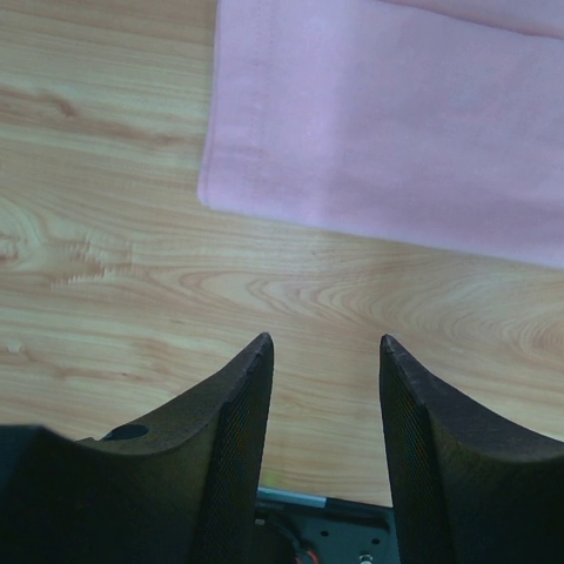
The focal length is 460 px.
Prompt: remaining fingertip advance to the pink cloth at pixel (374,118)?
[1] 13.9 centimetres
[2] 8.2 centimetres
Response: 1

Prompt: Is my end effector aligned on the pink cloth at pixel (374,118) inside 4 centimetres?
[1] Yes
[2] No
Response: 1

